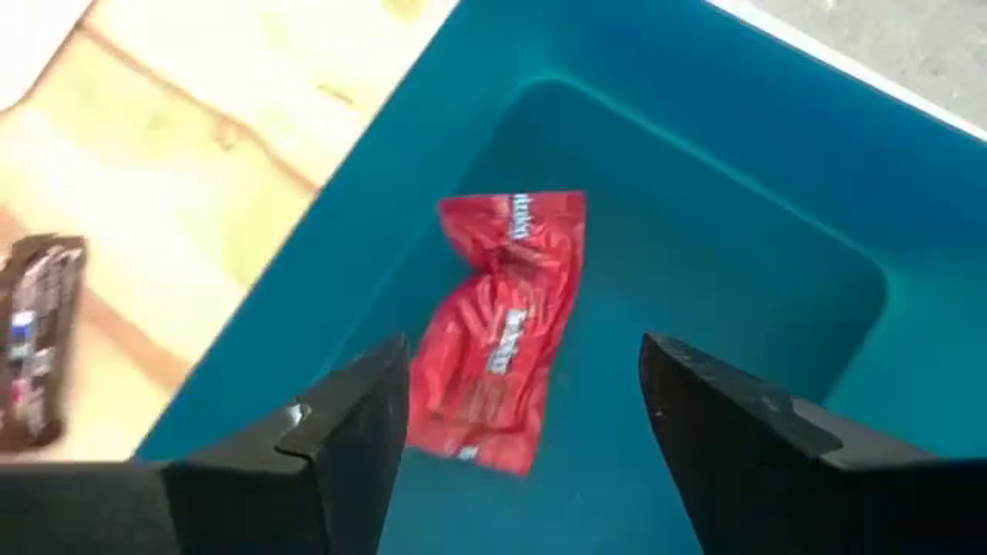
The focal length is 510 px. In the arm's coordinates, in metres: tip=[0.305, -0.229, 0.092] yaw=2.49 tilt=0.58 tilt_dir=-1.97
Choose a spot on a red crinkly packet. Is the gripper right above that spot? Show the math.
Red crinkly packet: at (491, 339)
Where the gripper would land: (556, 367)
Offset right in the image ≈ -0.024 m
Offset up in the image ≈ 0.010 m
Image right, in the arm's axes = (cos(yaw), sin(yaw)) = (cos(2.49), sin(2.49)) = (-0.795, 0.606)
Image up, in the arm's axes = (-sin(yaw), cos(yaw)) = (-0.606, -0.795)
Move = offset right * image right + offset up * image up = -0.024 * (-0.795, 0.606) + 0.010 * (-0.606, -0.795) = (0.013, -0.022) m
New position = tip + move = (0.305, -0.229) + (0.013, -0.022) = (0.318, -0.251) m
Distance to move = sqrt(0.013^2 + (-0.022)^2) = 0.026 m
Lined up (within 0.02 m)? 0.026 >= 0.02, so no
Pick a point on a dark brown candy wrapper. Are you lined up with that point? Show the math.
Dark brown candy wrapper: at (47, 261)
Where the gripper would land: (556, 367)
Offset right in the image ≈ -0.217 m
Offset up in the image ≈ 0.045 m
Image right, in the arm's axes = (cos(yaw), sin(yaw)) = (cos(2.49), sin(2.49)) = (-0.795, 0.606)
Image up, in the arm's axes = (-sin(yaw), cos(yaw)) = (-0.606, -0.795)
Move = offset right * image right + offset up * image up = -0.217 * (-0.795, 0.606) + 0.045 * (-0.606, -0.795) = (0.145, -0.167) m
New position = tip + move = (0.305, -0.229) + (0.145, -0.167) = (0.450, -0.396) m
Distance to move = sqrt(0.145^2 + (-0.167)^2) = 0.221 m
Lined up (within 0.02 m)? 0.221 >= 0.02, so no
